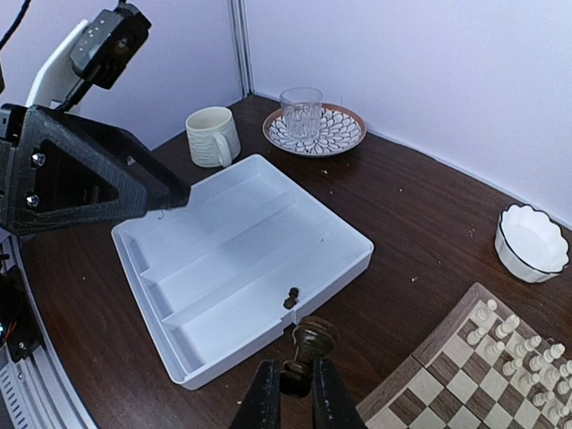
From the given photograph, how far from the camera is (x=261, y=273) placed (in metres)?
0.389

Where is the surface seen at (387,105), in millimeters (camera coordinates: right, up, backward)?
(206, 226, -597)

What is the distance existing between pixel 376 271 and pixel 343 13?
0.507 meters

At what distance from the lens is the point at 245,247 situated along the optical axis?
427mm

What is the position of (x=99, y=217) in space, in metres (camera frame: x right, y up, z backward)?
(-0.092, -0.003, -0.126)

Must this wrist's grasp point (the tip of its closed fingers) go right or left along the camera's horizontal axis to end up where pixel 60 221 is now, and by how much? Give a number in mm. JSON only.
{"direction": "left", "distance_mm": 115}

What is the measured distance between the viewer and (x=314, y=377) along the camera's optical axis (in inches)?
3.14

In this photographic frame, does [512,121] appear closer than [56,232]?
Yes

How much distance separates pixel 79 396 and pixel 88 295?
0.509 ft

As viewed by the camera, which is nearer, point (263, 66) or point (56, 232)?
point (56, 232)

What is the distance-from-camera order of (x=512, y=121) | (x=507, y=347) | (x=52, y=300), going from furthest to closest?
(x=512, y=121) > (x=52, y=300) > (x=507, y=347)

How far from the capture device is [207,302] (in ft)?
1.152

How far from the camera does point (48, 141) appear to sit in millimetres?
113

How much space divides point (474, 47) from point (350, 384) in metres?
0.550

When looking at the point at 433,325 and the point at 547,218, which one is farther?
the point at 547,218

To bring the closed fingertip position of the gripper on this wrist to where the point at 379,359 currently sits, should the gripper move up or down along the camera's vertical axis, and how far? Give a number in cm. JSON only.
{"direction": "down", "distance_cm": 11.4}

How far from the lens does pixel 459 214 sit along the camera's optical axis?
45.7cm

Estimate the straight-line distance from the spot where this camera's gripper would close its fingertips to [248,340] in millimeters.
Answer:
222

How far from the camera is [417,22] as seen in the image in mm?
447

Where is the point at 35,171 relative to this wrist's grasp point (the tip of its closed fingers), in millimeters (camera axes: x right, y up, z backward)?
(-128, 75, -21)

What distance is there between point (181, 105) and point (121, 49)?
0.607 meters

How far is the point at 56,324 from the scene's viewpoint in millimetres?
337

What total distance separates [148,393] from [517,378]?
42.7 centimetres

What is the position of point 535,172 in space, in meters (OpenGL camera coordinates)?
(0.466, 0.075, -0.443)

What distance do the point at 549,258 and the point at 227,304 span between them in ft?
1.639

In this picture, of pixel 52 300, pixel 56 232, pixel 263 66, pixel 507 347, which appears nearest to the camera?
pixel 507 347

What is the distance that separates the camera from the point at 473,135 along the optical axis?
501 millimetres
